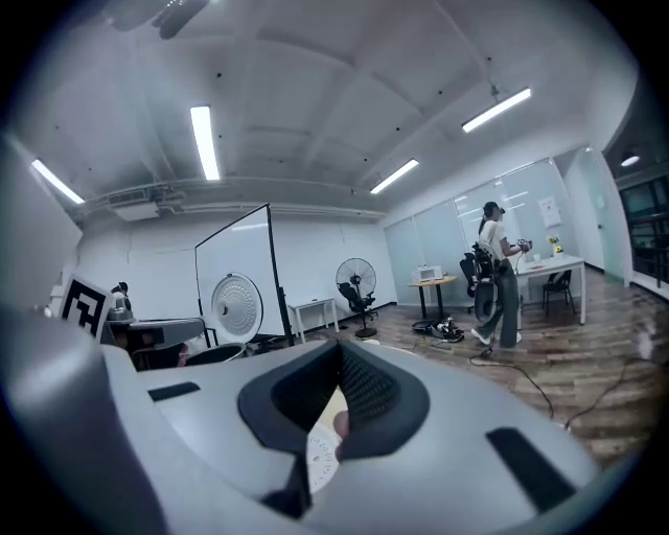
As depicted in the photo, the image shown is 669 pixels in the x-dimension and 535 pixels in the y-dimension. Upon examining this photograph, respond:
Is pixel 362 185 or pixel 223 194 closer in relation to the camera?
pixel 223 194

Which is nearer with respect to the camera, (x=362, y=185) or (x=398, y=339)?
(x=398, y=339)

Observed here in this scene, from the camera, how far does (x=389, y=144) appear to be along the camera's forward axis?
2732mm

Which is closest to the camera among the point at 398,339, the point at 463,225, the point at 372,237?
the point at 398,339

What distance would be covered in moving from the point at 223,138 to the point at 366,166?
9.884 ft

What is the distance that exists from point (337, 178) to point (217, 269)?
3.660 m

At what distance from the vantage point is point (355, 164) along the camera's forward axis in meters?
3.406

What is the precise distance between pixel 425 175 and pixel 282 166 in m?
3.322

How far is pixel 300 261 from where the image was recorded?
3401 mm

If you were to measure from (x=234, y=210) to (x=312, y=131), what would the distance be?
79.43 inches

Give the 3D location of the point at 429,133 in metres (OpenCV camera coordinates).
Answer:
(1.735, -2.590, 2.355)

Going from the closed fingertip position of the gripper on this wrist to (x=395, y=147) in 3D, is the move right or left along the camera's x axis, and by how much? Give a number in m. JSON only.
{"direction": "right", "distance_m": 1.074}

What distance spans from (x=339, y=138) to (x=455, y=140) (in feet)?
8.260

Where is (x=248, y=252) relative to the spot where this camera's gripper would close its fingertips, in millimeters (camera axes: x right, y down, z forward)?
(-651, -128, 899)

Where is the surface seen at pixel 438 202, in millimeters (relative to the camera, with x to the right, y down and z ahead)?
(2178, -1374, 3096)

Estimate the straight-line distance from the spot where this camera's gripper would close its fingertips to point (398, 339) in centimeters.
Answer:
253.1

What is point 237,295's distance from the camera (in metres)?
0.517

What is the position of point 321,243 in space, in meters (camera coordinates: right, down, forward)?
(-0.494, -0.459, 3.748)

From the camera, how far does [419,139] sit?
2.540 m

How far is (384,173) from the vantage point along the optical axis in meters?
3.672

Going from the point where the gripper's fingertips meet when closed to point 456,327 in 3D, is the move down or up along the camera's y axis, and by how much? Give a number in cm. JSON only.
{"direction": "down", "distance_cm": 87.1}

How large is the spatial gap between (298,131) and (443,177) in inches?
122.84

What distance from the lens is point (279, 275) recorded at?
3.118m

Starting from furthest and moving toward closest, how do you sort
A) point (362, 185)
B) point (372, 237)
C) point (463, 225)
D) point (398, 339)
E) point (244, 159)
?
point (372, 237) > point (362, 185) > point (463, 225) > point (244, 159) > point (398, 339)

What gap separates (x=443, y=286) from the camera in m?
3.189

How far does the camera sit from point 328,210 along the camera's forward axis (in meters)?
3.421

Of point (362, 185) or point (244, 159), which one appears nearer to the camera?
point (244, 159)
